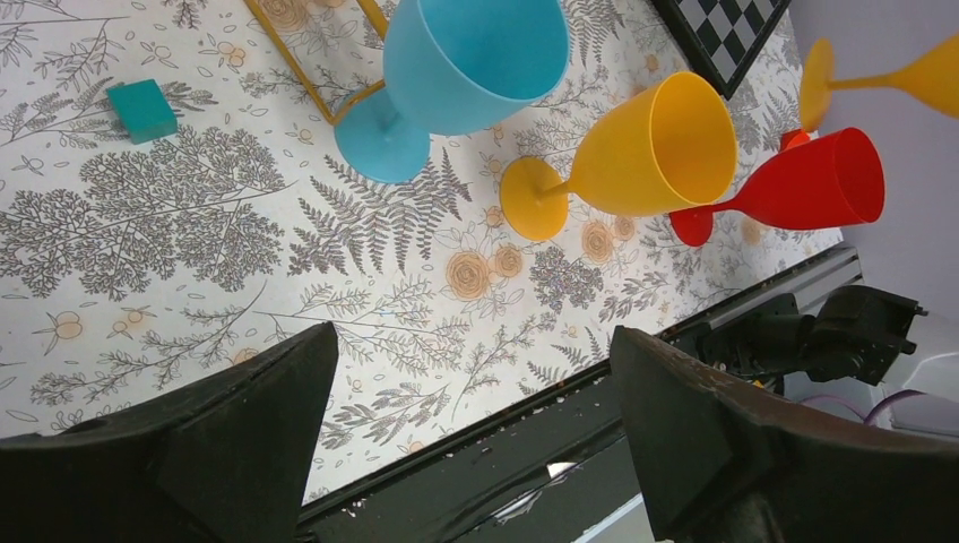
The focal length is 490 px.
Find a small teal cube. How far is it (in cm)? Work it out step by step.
Pixel: (138, 101)
Opposite edges: (121, 121), (164, 99)
Size in pixels = √((164 − 121)² + (121 − 99)²) = 48 px
Physical size ≈ 2.6 cm
Distance = focal length × physical size / size in pixels = 490 × 2.6 / 48 = 26.5 cm
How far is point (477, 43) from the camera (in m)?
0.284
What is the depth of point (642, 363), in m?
0.123
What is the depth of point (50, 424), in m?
0.259
